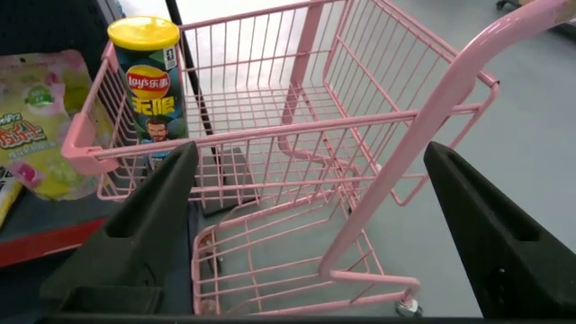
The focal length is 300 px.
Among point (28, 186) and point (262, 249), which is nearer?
point (28, 186)

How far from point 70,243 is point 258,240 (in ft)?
1.74

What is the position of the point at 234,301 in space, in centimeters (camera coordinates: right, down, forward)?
(-13.6, 37.7, 81.0)

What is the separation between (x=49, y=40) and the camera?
50.7 centimetres

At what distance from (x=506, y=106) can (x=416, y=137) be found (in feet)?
5.15

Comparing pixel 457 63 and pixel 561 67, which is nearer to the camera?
pixel 457 63

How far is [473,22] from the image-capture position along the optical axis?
2.16 meters

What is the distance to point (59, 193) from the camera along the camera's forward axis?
52.3 centimetres

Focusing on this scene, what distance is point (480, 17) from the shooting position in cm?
220.4

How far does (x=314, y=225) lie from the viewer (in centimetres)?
99.7

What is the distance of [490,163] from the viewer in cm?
125.3

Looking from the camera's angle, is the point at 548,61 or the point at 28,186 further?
the point at 548,61

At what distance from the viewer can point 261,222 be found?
1009mm

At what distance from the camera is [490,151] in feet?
4.25

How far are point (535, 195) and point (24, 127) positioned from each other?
1.56m

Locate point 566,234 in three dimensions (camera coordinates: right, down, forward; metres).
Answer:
(0.999, 0.245, 1.035)

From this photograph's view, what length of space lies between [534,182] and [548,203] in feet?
0.34

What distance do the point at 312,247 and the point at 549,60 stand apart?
6.446 feet

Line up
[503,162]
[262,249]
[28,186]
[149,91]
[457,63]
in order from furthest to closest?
[503,162] > [262,249] > [28,186] > [149,91] > [457,63]

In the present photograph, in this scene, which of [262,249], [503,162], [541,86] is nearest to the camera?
[262,249]

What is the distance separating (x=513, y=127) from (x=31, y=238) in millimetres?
1791

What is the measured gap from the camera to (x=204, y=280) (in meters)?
0.83

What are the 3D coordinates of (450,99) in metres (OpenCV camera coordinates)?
(0.160, -0.063, 0.280)
